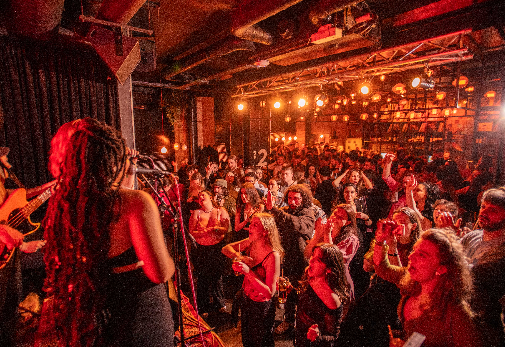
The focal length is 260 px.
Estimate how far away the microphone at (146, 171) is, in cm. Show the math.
Edge pixels: (128, 169), (170, 174)
Physical size across the line of sight ~ 24.4 cm
Size in the image = sqrt((170 - 128)**2 + (174 - 169)**2) = 42 px
Distance from the camera = focal length * physical size / size in the image = 260 * 24.4 / 42 = 151.0 cm
